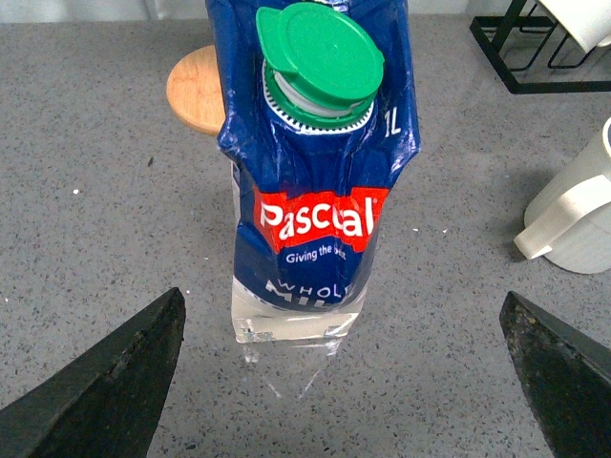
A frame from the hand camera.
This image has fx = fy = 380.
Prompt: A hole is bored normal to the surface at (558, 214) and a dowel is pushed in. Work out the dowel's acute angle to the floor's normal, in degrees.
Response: roughly 84 degrees

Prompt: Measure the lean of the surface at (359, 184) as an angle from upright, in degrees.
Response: roughly 32 degrees

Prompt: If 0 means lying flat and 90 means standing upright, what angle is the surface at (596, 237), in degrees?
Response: roughly 85 degrees

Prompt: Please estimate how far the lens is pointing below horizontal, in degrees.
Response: roughly 56 degrees

